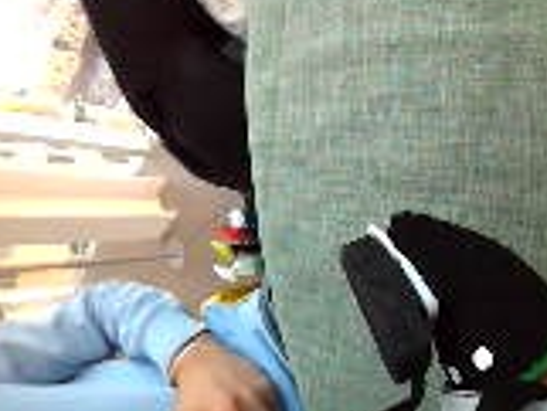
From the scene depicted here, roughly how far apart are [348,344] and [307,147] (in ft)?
0.303

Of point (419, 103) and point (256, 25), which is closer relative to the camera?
point (419, 103)

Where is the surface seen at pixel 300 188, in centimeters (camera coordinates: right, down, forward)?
(1.3, -0.8, 12.3)

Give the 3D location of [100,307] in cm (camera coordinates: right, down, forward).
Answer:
(-26.3, 15.5, 34.0)

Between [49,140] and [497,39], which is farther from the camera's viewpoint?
[49,140]

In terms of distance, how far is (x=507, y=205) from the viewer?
7.0 centimetres

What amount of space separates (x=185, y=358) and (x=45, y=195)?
3.947ft

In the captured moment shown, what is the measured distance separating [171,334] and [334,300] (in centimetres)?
22.9

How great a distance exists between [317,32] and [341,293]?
126mm

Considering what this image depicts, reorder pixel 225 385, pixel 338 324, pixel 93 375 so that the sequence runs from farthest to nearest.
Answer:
pixel 93 375 → pixel 225 385 → pixel 338 324

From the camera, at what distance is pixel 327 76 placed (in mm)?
113

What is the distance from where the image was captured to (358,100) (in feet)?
0.342

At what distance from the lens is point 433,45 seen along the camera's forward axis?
83 mm

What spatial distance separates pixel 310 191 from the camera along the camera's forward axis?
11.9 centimetres

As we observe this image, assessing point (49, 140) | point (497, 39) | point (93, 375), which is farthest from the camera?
point (49, 140)

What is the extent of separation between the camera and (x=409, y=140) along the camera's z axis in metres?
0.092

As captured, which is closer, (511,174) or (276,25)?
(511,174)

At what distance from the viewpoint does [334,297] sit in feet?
0.363

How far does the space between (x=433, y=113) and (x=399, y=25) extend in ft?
0.142

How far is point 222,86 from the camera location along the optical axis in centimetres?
39.6

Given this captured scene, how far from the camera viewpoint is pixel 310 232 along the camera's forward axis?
0.390 feet

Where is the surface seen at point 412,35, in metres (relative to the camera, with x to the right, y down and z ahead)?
(0.057, -0.071, 0.088)

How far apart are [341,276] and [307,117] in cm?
7.5
